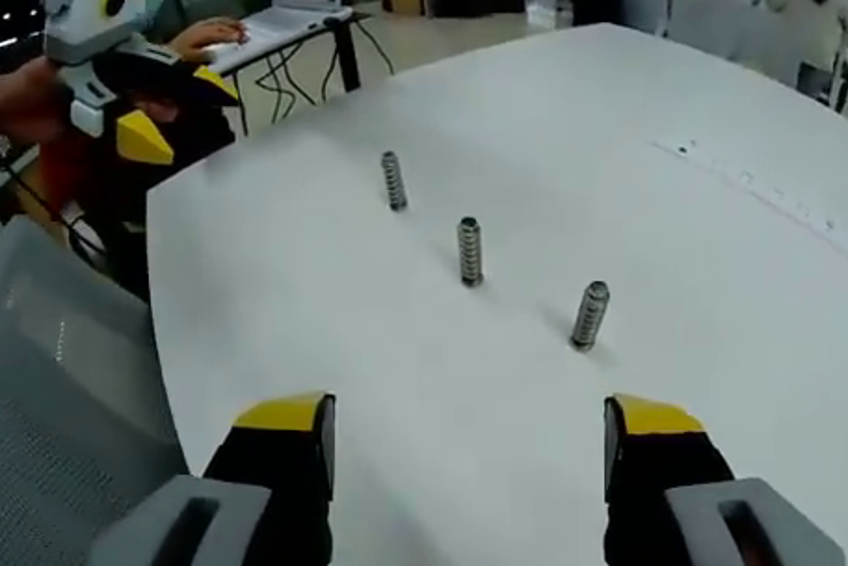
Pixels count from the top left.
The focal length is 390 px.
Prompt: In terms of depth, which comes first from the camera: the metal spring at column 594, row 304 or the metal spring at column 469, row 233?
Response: the metal spring at column 594, row 304

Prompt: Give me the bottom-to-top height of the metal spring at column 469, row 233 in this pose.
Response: ~5.6 centimetres

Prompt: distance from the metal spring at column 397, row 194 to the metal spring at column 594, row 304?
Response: ~21.2 centimetres

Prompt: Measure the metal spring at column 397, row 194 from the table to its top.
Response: ~5.6 centimetres

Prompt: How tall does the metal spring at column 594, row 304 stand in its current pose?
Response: ~5.6 centimetres

